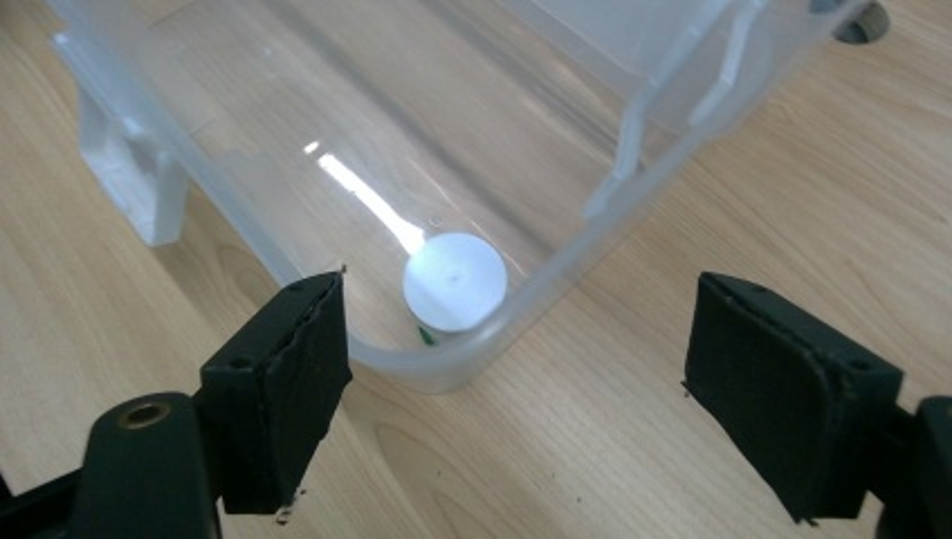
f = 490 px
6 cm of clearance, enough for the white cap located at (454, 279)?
Yes.
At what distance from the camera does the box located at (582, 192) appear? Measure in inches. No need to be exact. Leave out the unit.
10
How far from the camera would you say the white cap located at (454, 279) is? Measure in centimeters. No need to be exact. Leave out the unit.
19
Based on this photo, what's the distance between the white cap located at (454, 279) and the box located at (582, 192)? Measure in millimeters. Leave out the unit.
111
